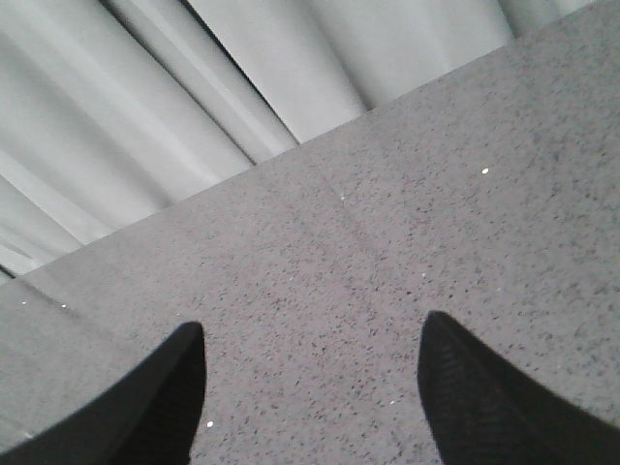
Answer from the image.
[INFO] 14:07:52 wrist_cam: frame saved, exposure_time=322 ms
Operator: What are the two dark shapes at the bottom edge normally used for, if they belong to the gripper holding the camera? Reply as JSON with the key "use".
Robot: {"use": "gripping and picking up objects"}
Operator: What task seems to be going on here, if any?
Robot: No clear task; the gripper is empty
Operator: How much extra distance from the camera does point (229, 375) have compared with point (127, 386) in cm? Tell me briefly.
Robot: Close to 29.6 centimeters.
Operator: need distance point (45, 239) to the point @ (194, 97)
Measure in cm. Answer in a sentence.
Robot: It's about 42.1 centimeters.
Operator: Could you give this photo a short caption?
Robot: Speckled surface beside pale vertical folds
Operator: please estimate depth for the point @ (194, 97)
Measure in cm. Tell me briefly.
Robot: Estimated at 59.0 centimeters.
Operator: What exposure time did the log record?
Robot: The log recorded an exposure time of 322 ms.
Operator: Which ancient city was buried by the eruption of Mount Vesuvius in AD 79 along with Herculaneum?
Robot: Pompeii was buried along with Herculaneum in that eruption.
